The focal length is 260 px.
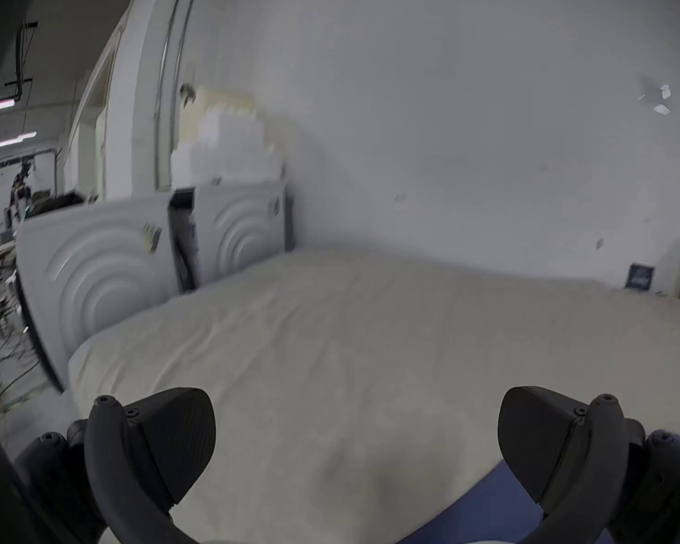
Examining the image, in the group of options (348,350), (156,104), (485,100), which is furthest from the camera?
(156,104)

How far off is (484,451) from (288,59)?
189.9 cm

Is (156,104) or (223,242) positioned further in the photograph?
(156,104)

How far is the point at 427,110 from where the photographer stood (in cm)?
97.9

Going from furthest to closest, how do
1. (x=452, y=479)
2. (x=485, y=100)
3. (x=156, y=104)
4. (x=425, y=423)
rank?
(x=156, y=104)
(x=485, y=100)
(x=425, y=423)
(x=452, y=479)

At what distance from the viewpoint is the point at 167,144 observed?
136.1 cm

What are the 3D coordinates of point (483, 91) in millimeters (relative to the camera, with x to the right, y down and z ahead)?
(607, -780, 828)

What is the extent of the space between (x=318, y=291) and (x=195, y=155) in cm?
70.3

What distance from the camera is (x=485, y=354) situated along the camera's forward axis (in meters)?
0.491

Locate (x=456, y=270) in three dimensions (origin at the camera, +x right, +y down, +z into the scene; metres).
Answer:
(0.486, -0.004, 1.018)

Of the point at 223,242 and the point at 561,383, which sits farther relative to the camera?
the point at 223,242

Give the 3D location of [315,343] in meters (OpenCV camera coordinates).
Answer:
(-0.055, 0.158, 0.562)

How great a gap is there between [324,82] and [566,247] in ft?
4.775

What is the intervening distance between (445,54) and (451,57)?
0.031 m

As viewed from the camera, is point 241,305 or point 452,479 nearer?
point 452,479

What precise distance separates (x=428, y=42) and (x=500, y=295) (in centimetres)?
117.4

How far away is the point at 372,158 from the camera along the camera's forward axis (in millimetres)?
1173

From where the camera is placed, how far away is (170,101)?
49.82 inches

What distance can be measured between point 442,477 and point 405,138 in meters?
1.216

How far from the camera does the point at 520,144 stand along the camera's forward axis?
2.709 feet

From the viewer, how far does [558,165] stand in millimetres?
767

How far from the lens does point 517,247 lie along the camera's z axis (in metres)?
0.955

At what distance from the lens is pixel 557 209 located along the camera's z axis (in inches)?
32.36
